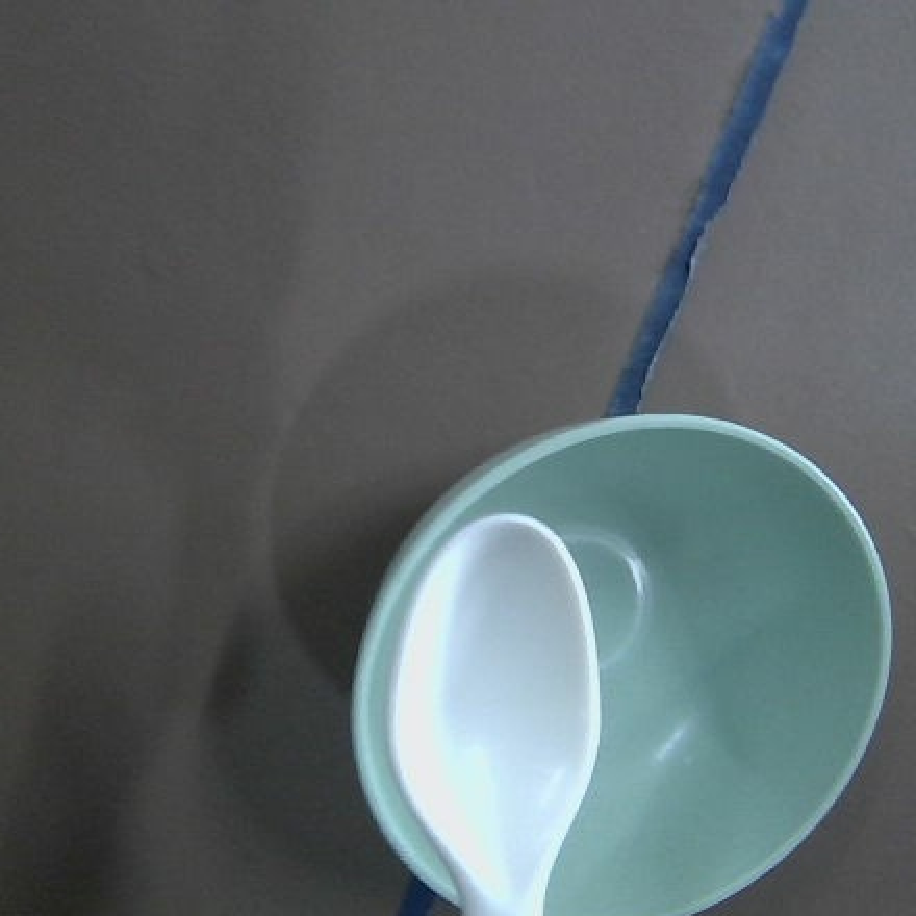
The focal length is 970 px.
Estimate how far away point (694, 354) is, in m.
0.245
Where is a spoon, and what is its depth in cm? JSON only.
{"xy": [496, 688], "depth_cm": 16.0}
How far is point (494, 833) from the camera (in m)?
0.152
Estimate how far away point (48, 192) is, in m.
0.207
